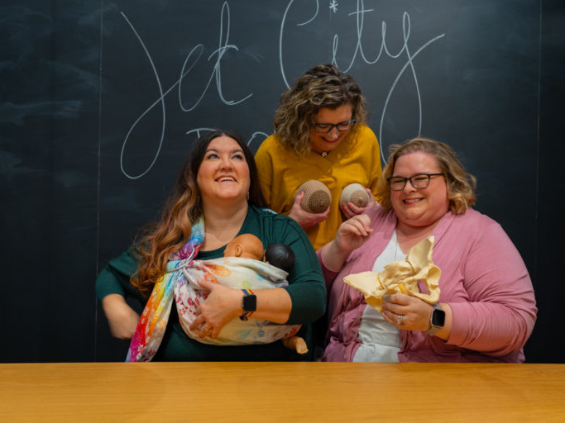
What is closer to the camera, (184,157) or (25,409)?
(25,409)

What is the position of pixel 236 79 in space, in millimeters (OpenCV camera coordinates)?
(-268, -764, 3151)

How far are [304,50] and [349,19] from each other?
0.32 metres

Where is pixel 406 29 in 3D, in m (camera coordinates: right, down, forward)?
(0.73, -1.07, 3.19)

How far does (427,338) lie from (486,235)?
1.58 ft

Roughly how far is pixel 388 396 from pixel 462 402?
0.61ft

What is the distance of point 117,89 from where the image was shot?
3105 millimetres

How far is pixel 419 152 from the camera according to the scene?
7.50 ft

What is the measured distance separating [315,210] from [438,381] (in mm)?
1059

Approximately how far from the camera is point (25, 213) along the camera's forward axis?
309 cm

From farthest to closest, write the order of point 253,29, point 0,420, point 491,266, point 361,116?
point 253,29
point 361,116
point 491,266
point 0,420

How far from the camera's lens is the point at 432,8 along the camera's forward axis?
10.5 ft

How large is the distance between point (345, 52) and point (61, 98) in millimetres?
1645

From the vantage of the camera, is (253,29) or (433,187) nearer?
(433,187)

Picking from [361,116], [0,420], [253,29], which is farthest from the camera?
[253,29]

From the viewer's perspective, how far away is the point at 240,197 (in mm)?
2266

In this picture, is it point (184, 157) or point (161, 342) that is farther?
point (184, 157)

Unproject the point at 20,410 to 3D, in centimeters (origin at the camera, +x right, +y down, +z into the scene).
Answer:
(-62, 47, 129)

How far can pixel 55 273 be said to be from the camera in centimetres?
311

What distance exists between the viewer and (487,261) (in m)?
2.05

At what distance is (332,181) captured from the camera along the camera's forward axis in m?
2.63

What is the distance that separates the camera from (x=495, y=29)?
3.24 meters

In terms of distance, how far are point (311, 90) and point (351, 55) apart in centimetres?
83
